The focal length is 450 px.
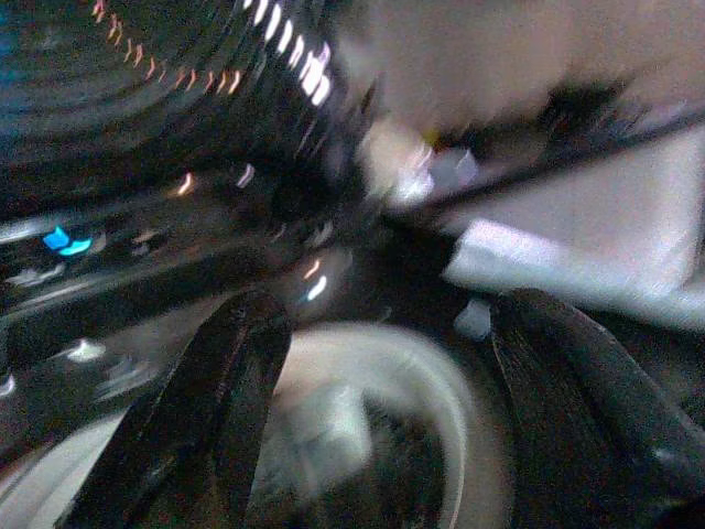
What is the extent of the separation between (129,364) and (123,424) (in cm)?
39.9

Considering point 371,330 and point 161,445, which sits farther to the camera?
point 371,330

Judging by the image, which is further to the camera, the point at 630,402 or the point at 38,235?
the point at 38,235

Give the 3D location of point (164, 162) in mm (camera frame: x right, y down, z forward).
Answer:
(-168, -88, 392)

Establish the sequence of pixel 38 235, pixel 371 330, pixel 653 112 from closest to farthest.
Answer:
pixel 38 235, pixel 371 330, pixel 653 112

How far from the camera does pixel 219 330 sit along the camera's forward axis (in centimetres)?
7.9

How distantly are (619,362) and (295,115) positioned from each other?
16.08 inches

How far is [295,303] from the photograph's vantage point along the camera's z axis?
473 mm

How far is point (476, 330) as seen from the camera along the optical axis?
1.279 feet

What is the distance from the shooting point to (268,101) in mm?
421

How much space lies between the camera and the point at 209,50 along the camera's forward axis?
15.73 inches

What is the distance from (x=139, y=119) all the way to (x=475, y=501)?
1.320 feet

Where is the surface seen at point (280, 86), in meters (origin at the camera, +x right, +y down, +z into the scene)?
(-0.071, -0.166, 0.422)

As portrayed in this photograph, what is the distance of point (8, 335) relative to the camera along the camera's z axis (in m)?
0.342

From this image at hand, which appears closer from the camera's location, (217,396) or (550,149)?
(217,396)

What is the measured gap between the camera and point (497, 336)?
0.103 meters

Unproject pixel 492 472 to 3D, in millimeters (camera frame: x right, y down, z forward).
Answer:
(99, 151, 321)

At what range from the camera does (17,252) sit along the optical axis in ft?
1.120

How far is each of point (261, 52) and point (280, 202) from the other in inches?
5.44

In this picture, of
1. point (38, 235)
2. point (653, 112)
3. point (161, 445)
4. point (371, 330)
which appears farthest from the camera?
point (653, 112)

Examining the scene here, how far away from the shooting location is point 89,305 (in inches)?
14.66

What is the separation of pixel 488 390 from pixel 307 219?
9.22 inches

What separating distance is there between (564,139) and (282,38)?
744mm
